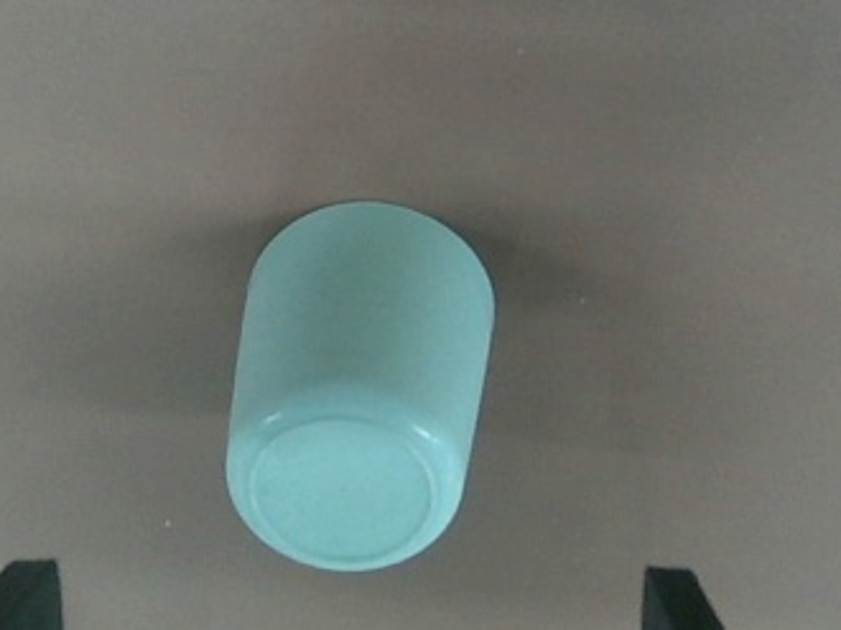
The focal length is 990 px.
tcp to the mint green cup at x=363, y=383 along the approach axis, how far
6.4 centimetres

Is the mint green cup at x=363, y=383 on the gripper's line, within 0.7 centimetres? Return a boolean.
false

